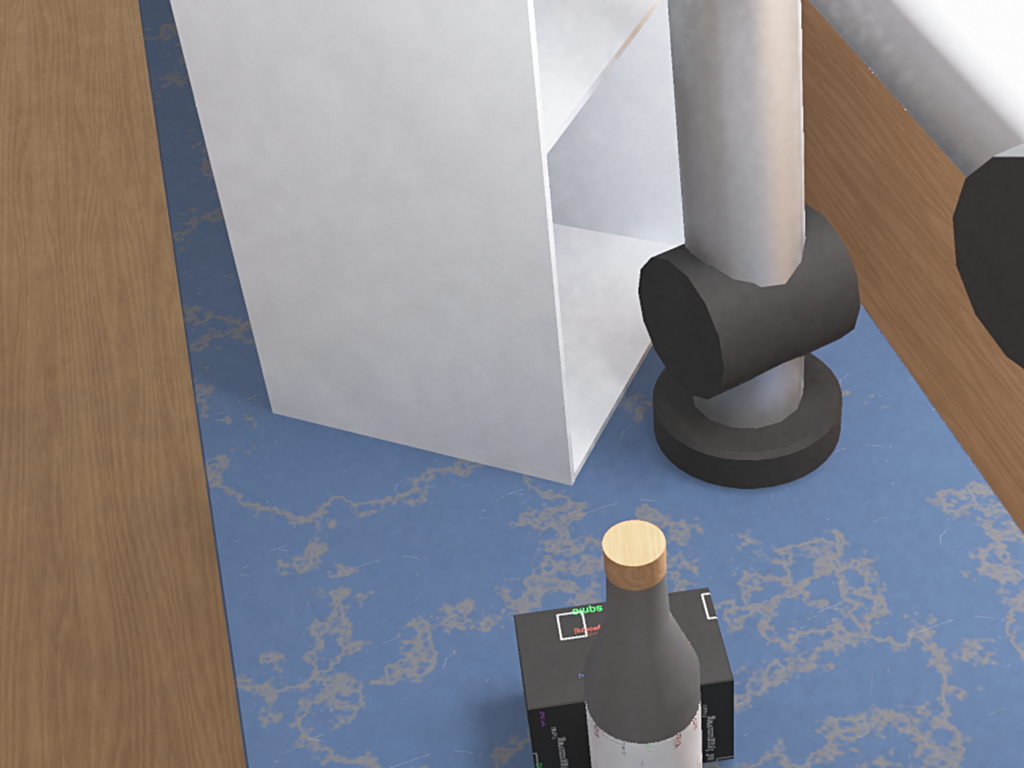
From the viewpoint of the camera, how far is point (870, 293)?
180.5 centimetres

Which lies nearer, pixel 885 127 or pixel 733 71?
pixel 733 71

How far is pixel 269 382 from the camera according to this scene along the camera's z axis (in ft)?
3.915

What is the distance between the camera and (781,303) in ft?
3.379

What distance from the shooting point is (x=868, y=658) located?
3.229ft

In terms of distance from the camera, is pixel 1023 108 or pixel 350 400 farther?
pixel 350 400

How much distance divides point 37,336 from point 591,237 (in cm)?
180.5

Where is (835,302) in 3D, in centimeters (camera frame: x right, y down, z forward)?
(21.3, -5.4, 104.9)

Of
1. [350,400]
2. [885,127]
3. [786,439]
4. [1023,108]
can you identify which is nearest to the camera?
[1023,108]

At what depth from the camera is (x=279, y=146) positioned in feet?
3.392

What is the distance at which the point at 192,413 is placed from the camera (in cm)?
268.4

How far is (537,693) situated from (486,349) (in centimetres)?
26.8

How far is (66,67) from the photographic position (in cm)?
367.5

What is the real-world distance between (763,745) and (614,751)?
0.155 metres

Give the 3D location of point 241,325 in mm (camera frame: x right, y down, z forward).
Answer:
(-221, -48, 1303)

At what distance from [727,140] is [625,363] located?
0.934 ft

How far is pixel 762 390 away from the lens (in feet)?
3.544

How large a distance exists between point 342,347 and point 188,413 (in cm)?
161.1

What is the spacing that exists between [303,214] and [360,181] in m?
0.061

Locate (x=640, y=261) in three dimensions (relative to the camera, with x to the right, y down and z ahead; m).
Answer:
(0.106, -0.101, 1.311)

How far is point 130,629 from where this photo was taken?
91.44 inches

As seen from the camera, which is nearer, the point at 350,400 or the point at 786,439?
the point at 786,439

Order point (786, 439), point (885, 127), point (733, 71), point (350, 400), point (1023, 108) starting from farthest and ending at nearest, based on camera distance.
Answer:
point (885, 127)
point (350, 400)
point (786, 439)
point (733, 71)
point (1023, 108)
